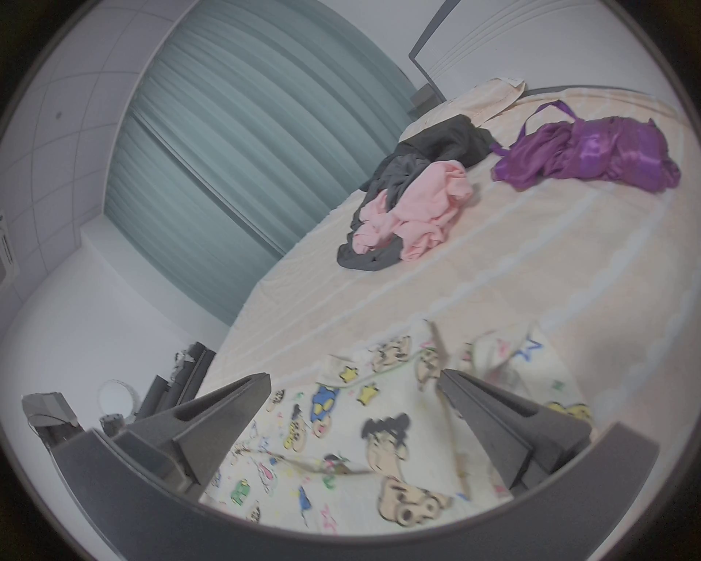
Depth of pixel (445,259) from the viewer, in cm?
23.4 cm
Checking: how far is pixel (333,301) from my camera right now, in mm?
376 mm
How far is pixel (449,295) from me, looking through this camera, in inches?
7.7 in
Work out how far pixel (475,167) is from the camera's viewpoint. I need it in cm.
31.9 cm
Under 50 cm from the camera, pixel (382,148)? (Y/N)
N
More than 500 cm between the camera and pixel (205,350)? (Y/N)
N
